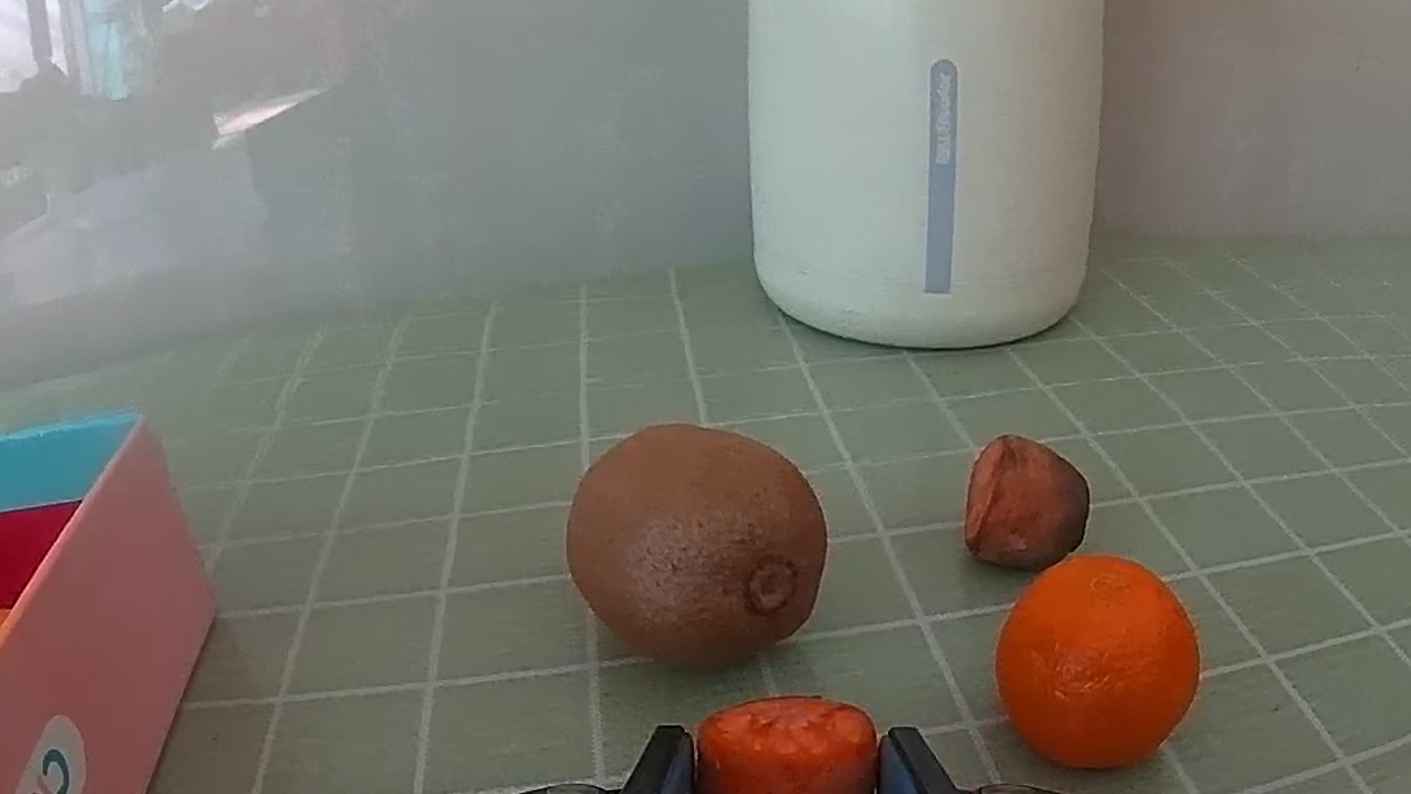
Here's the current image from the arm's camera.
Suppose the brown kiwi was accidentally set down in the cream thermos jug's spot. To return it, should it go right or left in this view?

left

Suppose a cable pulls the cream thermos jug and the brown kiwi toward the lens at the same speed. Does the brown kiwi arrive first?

yes

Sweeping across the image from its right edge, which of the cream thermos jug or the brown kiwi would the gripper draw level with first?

the cream thermos jug

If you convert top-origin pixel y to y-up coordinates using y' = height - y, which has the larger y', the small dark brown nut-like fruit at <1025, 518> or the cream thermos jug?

the cream thermos jug

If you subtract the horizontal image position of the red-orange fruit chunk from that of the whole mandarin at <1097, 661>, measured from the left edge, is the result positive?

yes

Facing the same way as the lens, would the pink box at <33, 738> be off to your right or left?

left

